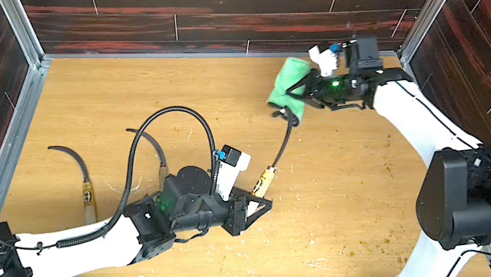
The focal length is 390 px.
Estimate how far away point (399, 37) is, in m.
1.211
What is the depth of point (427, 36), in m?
1.165
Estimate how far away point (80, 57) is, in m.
1.232
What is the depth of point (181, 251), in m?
0.854
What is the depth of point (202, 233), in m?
0.691
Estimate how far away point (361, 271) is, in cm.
83.3
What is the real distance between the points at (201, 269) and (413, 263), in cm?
42.2
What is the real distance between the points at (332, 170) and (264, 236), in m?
0.252
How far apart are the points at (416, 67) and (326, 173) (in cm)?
54.6
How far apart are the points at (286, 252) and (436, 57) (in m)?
0.707
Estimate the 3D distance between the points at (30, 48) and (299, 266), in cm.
98.5
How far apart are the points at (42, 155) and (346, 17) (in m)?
0.937
